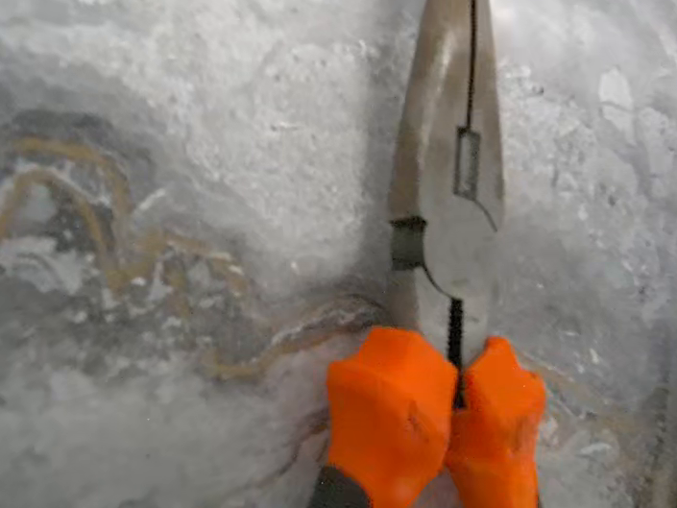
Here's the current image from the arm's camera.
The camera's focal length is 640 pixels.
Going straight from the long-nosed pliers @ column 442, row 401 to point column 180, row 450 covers 4.2 centimetres.
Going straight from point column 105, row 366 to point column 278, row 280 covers 3.1 centimetres.
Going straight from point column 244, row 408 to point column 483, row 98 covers 6.4 centimetres.
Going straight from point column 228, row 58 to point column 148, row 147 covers 2.0 centimetres.
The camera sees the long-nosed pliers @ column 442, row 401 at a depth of 10.1 centimetres.
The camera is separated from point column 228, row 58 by 11.1 centimetres.
